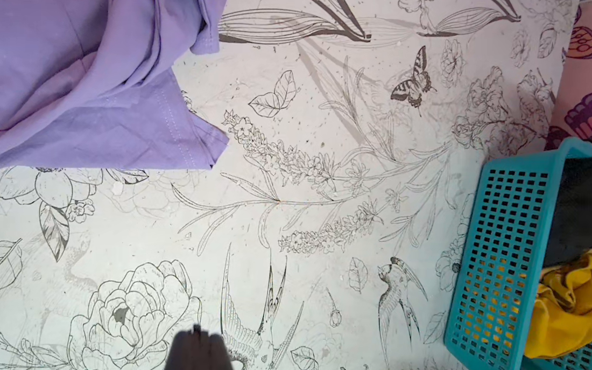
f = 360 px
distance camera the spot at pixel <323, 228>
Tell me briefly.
The spot at pixel <323, 228> sits about 47.0 centimeters away.
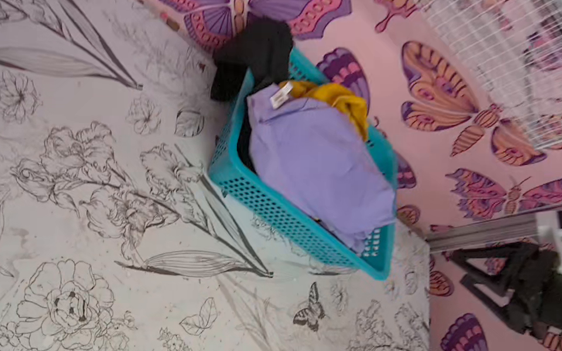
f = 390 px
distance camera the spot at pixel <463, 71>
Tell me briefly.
The spot at pixel <463, 71> sits about 69.4 centimeters away.
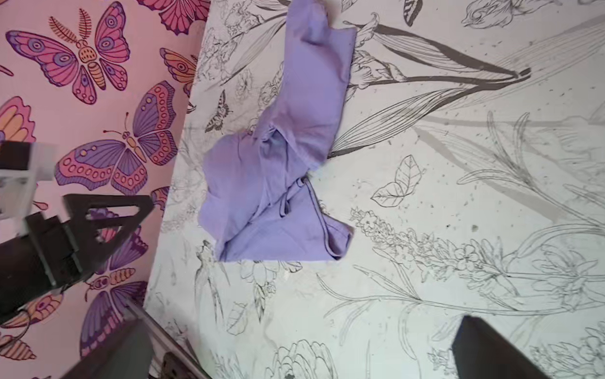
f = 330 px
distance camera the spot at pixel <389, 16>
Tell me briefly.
The spot at pixel <389, 16> sits about 40.1 centimeters away.
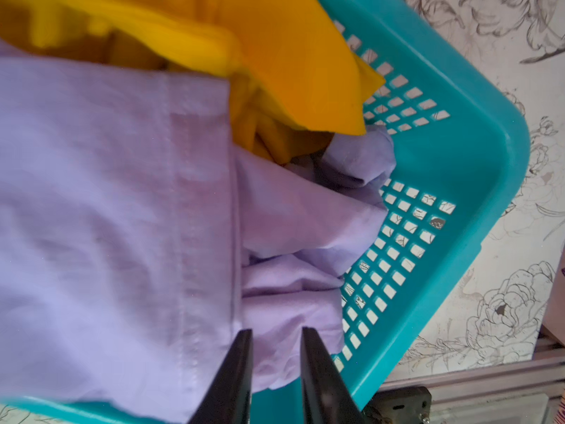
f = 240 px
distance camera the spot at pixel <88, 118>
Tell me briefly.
The spot at pixel <88, 118> sits about 8.3 centimeters away.
